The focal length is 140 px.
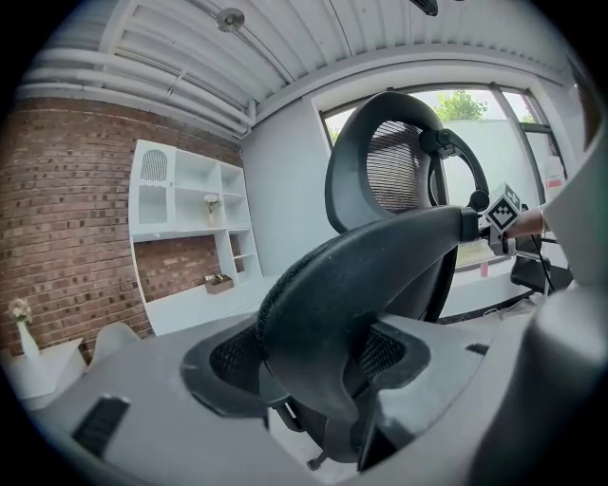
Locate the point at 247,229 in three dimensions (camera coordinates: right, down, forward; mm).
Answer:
(-576, -127, 1356)

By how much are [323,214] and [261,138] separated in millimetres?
1368

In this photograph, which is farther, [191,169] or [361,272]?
[191,169]

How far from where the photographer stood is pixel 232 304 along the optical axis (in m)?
0.831

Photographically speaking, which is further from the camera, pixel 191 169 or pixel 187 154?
pixel 191 169

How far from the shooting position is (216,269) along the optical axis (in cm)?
129.4

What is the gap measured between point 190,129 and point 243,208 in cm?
114.6

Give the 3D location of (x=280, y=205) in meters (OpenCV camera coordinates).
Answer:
(-0.288, -0.421, 1.606)

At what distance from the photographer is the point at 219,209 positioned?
1.114 meters

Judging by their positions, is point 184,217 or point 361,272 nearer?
point 361,272

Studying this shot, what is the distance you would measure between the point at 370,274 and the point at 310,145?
1.662 meters

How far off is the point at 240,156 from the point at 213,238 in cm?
127.0

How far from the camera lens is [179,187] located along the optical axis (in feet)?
2.626

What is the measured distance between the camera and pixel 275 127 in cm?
151.9

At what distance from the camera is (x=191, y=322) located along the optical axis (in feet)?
1.962

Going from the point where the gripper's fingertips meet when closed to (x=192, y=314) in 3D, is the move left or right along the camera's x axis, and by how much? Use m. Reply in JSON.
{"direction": "left", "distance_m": 0.703}

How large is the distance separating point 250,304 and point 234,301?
15.6cm

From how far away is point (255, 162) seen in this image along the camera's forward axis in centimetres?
170.5

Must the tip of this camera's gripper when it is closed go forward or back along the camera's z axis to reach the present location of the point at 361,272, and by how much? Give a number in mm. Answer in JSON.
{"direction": "back", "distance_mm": 38}

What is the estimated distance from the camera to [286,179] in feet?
5.031

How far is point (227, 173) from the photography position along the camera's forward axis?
1.322 metres

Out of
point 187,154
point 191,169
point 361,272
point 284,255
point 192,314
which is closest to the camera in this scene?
point 361,272

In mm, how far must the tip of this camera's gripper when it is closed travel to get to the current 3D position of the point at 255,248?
1392

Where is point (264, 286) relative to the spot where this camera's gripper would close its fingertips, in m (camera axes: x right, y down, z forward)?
(-0.355, 0.319, 1.044)

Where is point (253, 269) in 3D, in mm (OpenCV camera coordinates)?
(-551, 284, 1439)

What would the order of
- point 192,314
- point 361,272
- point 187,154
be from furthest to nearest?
point 187,154
point 192,314
point 361,272

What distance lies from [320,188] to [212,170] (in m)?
1.071
